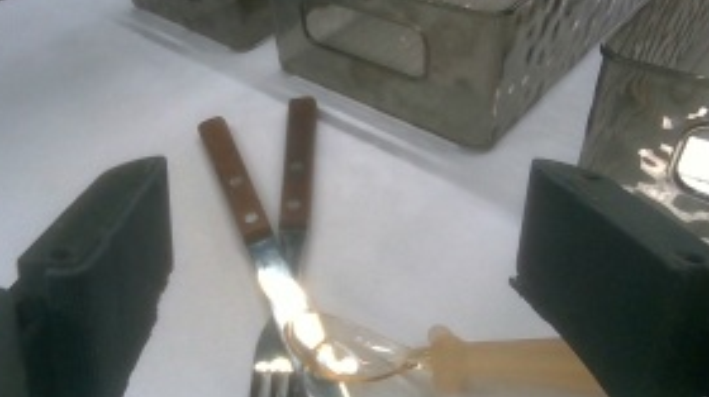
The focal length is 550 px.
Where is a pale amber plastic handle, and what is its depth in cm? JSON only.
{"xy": [517, 362], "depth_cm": 17.8}
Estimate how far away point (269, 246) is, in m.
0.238
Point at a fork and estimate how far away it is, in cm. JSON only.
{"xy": [272, 365], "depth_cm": 20.0}
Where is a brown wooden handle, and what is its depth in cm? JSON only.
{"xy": [249, 216], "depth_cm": 24.7}
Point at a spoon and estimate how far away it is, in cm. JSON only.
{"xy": [345, 352], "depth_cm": 20.0}
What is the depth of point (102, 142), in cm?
32.6
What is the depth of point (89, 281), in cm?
6.5
